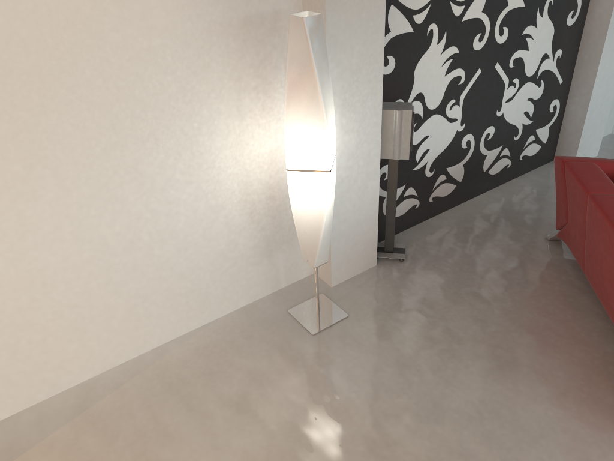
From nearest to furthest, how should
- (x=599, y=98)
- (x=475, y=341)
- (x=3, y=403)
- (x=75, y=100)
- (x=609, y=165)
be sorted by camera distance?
(x=75, y=100) < (x=3, y=403) < (x=475, y=341) < (x=609, y=165) < (x=599, y=98)

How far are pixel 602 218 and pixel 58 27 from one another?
278cm

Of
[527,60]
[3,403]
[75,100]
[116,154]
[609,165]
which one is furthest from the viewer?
[527,60]

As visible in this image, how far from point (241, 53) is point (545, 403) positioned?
235 cm

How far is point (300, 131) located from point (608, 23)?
313cm

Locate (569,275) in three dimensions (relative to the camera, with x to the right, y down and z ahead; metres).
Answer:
(1.76, 0.30, 3.56)

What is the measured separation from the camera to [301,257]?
3567mm

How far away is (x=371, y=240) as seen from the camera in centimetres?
360

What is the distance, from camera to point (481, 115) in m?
4.07

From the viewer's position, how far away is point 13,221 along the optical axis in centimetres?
238

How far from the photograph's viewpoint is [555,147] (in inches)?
195

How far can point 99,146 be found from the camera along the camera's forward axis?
2.46m

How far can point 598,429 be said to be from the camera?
257 cm

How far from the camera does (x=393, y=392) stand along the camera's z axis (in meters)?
2.81

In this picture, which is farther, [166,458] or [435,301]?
[435,301]

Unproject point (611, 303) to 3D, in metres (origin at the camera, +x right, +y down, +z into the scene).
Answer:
(1.66, 0.40, 2.90)

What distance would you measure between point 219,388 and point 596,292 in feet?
7.36

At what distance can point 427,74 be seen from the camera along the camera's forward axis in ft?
11.6

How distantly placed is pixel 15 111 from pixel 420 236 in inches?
111

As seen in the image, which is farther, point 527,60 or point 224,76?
point 527,60

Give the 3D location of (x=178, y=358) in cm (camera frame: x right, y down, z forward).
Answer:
(-74, 74, 308)

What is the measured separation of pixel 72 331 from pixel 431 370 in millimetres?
1931

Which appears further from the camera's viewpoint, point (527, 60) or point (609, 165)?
point (527, 60)
